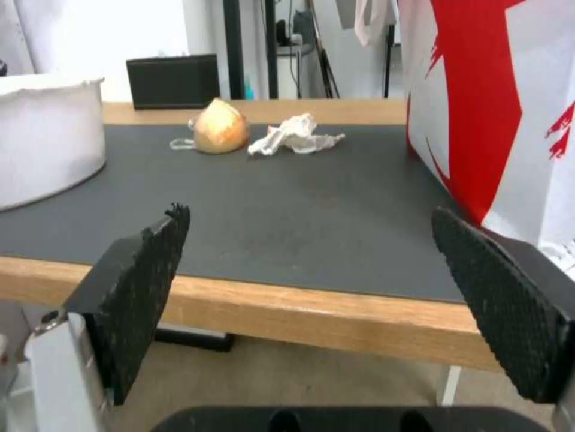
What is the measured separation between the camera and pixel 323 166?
0.389 m

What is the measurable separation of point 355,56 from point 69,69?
234.2 centimetres

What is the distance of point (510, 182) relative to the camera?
0.191 metres

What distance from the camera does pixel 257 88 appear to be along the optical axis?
4.977 feet

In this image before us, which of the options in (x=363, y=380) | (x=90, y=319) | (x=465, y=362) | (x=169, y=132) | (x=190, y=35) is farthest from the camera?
(x=363, y=380)

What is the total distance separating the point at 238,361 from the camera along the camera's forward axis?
120.7 cm

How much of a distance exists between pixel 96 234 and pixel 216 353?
105.9 cm

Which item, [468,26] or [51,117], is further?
[51,117]

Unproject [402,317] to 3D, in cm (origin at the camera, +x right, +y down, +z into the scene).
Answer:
(7.3, 5.0, 18.3)

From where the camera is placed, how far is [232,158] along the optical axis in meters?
0.430

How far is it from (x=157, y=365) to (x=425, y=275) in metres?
1.262

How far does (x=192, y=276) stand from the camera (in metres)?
0.227

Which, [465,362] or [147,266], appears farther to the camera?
[465,362]

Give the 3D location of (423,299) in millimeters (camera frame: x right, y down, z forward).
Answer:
(91, 43, 194)

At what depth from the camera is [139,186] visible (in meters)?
0.364

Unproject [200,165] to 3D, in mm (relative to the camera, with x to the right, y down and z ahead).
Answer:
(-122, -49, 409)

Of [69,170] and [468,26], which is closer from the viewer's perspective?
[468,26]

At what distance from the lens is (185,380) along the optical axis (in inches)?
45.54

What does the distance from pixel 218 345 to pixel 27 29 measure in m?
1.055

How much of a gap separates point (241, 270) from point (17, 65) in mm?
1129

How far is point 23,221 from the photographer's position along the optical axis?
0.310 metres

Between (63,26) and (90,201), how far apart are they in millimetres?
806

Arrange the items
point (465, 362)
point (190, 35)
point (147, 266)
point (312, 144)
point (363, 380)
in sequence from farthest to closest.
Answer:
point (363, 380) → point (190, 35) → point (312, 144) → point (465, 362) → point (147, 266)
